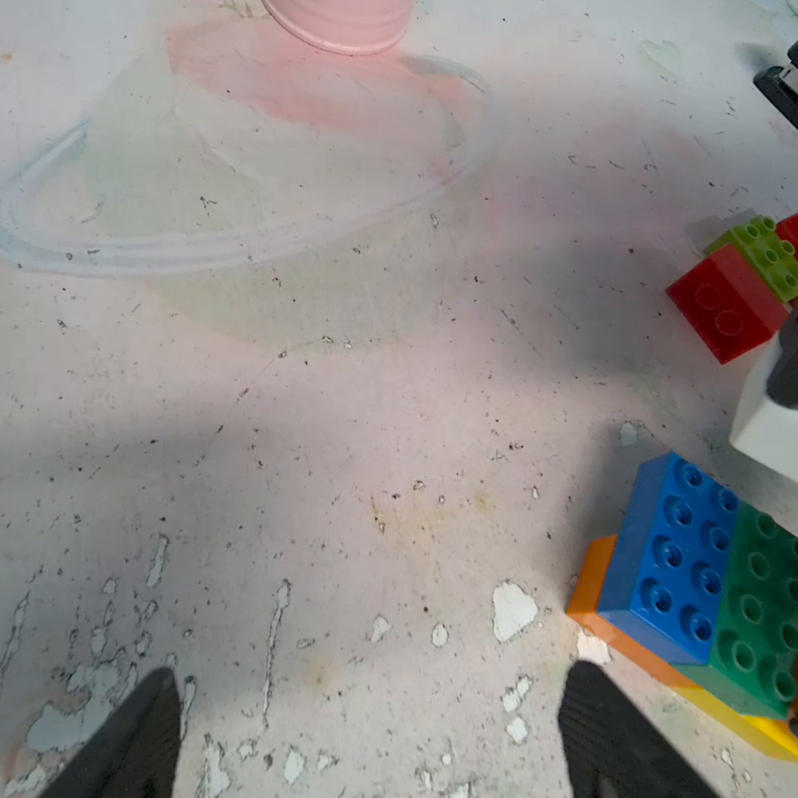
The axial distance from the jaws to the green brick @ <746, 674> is 58 mm.
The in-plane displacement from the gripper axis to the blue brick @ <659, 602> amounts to 99 mm right and 68 mm down.
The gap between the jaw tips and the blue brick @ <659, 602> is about 140 mm.
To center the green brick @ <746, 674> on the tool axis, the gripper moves 126 mm right and 84 mm down.
